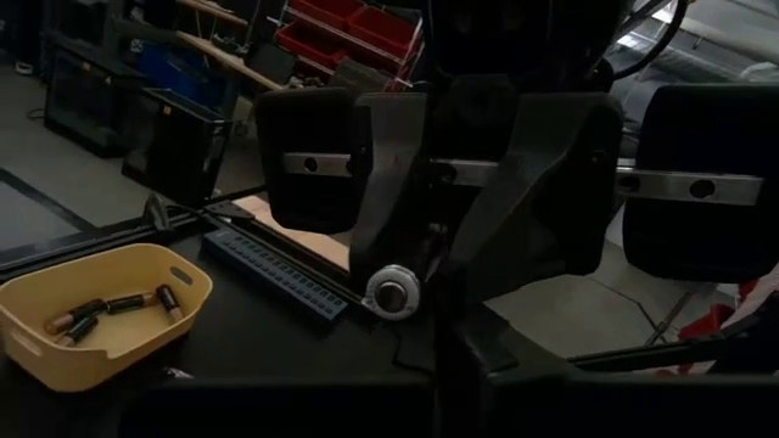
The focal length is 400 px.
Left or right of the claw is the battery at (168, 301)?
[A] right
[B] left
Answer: B
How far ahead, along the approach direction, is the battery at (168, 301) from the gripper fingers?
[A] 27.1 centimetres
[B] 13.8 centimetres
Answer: A
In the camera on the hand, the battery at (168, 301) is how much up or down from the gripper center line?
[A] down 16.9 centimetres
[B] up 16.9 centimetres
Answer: A
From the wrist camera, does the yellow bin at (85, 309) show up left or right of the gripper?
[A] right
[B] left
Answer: B
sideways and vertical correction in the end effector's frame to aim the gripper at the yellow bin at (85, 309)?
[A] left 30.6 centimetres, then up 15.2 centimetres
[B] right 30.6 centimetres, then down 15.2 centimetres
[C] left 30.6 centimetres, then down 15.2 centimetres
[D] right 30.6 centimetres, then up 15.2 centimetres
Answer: C
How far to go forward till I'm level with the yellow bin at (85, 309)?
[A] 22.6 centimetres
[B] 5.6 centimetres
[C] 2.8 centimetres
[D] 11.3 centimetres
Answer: A
